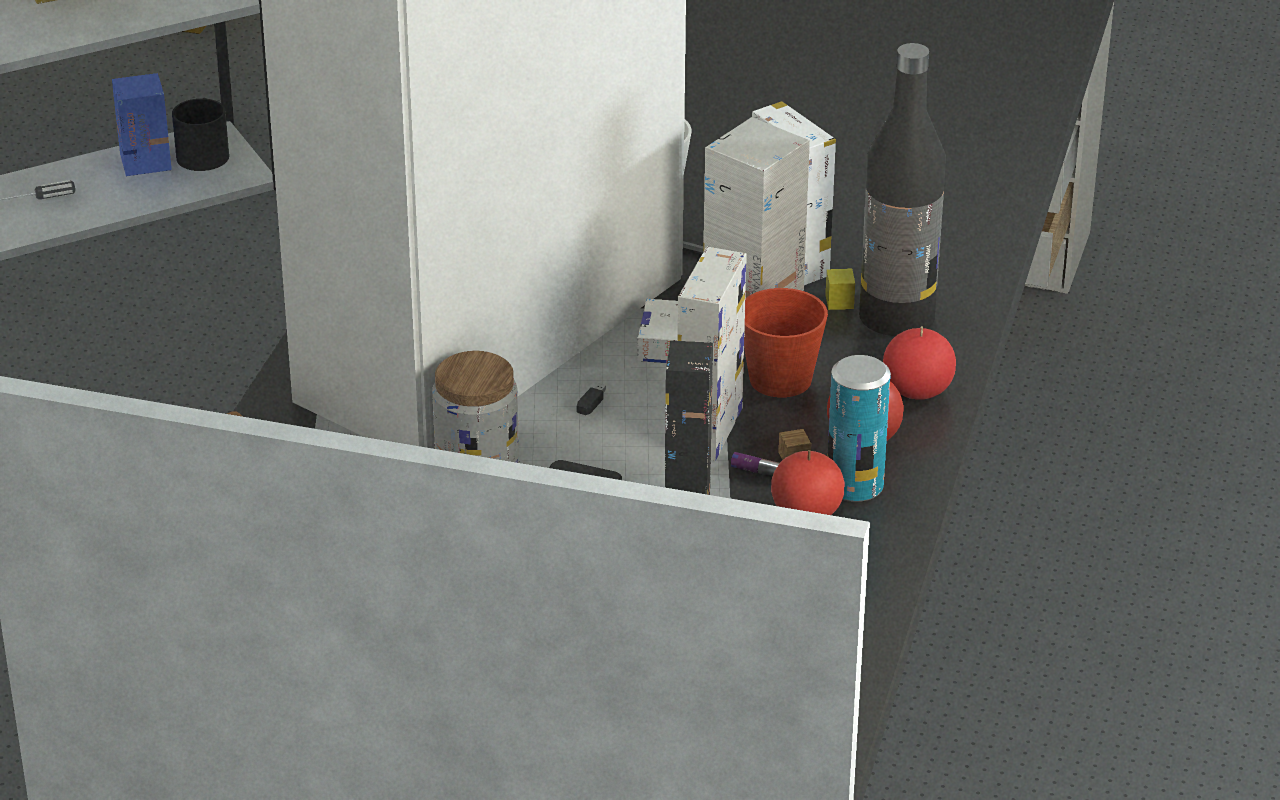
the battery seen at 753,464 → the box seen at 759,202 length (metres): 0.27
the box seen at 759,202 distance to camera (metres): 2.94
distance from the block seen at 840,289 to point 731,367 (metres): 0.25
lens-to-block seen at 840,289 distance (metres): 3.06
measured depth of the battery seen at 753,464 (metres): 2.84
